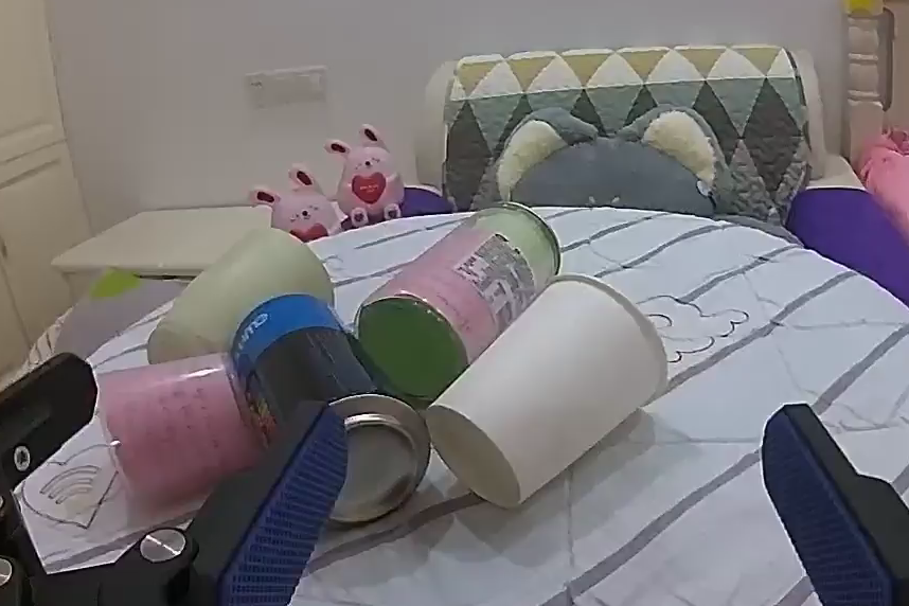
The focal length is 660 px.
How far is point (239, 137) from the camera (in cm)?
154.8
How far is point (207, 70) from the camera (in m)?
1.494
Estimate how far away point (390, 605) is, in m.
0.202
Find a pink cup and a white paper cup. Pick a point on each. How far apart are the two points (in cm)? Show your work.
Pink cup: at (178, 427), depth ~ 24.0 cm
White paper cup: at (577, 360), depth ~ 25.6 cm
Offset in the image plane ~ 17.4 cm
Depth offset = 25.6 - 24.0 = 1.6 cm
Distance = sqrt(offset in the image plane**2 + depth offset**2) = sqrt(17.4**2 + 1.6**2) = 17.5 cm
